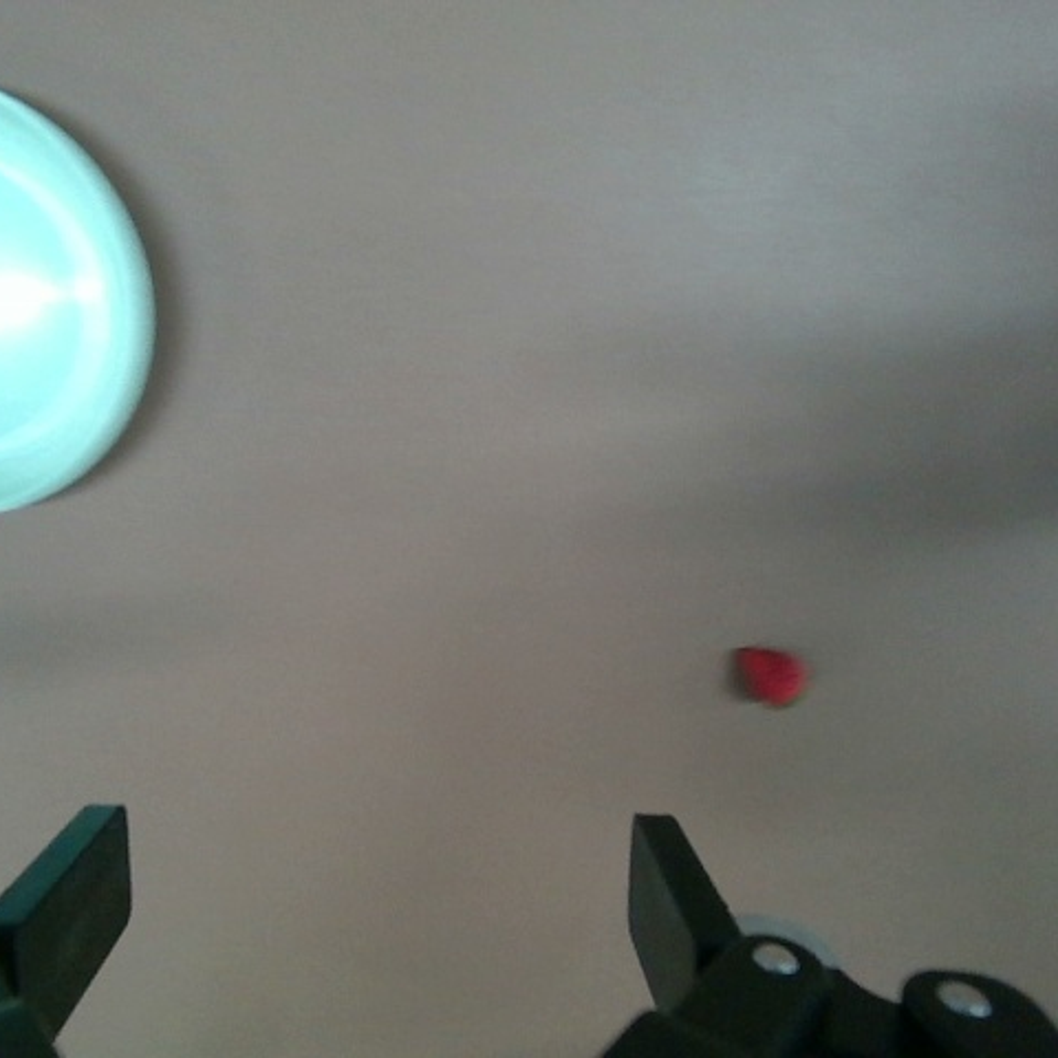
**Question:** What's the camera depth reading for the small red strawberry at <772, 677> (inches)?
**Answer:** 19 inches.

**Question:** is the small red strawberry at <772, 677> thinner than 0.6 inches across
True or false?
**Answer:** False.

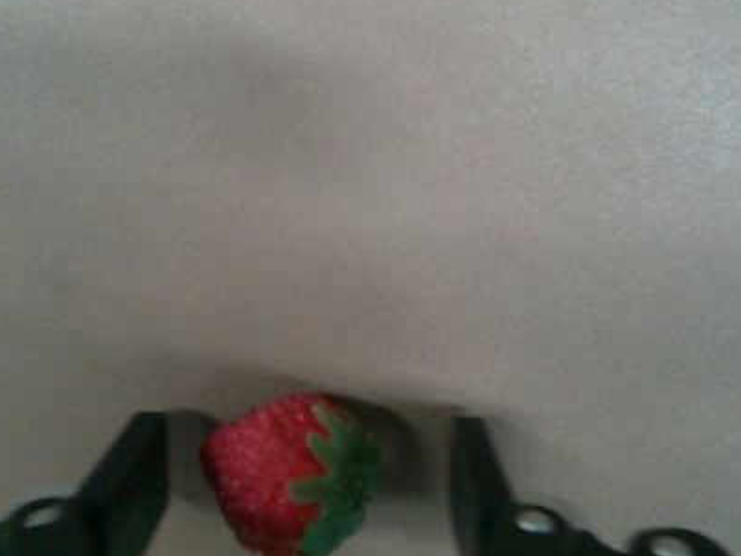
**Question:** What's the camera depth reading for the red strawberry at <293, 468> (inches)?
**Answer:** 5 inches.

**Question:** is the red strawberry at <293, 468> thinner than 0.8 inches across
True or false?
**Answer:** False.

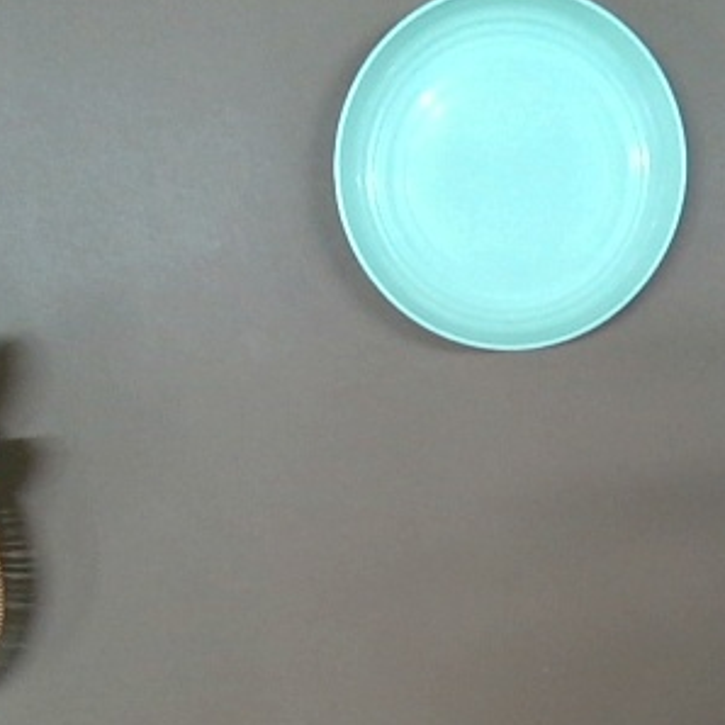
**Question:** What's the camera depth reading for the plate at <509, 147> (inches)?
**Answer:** 21 inches.

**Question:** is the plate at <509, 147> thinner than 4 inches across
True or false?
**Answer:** False.

